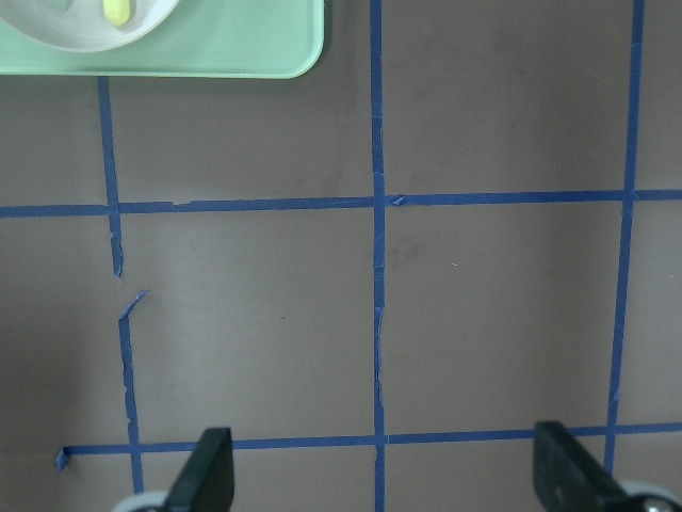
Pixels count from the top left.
My fingers vs the white plate at (71, 26): how far apart, left to right in millimetres? Just the number. Count right as positive.
=> -248
600 mm forward along the gripper axis — would that still leave it short of the white plate at (71, 26)? Return a boolean.
=> False
Need the vertical delta between the gripper's pointing axis and the white plate at (71, 26) in tool coordinates. (Unit: millimetres) Just the number. Positive means down.
=> -228
